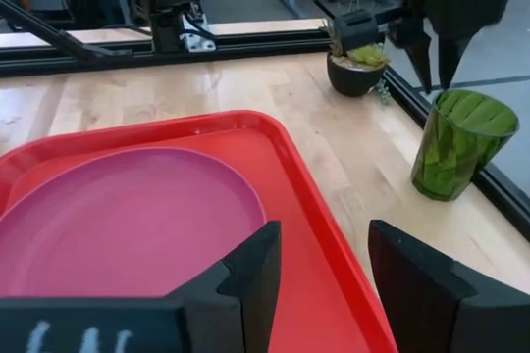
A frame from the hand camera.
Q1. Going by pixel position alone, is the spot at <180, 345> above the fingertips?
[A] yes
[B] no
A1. B

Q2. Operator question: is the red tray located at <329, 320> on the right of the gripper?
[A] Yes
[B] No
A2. A

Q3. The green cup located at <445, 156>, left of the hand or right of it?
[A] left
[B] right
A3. B

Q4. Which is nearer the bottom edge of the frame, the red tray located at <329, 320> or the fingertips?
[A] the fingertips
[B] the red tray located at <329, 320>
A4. B

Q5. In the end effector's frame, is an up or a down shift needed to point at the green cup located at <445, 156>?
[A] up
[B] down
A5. B

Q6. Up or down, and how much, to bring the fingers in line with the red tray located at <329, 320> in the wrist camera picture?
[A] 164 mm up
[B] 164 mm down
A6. B

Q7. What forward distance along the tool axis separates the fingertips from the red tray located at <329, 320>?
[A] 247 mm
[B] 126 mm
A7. B

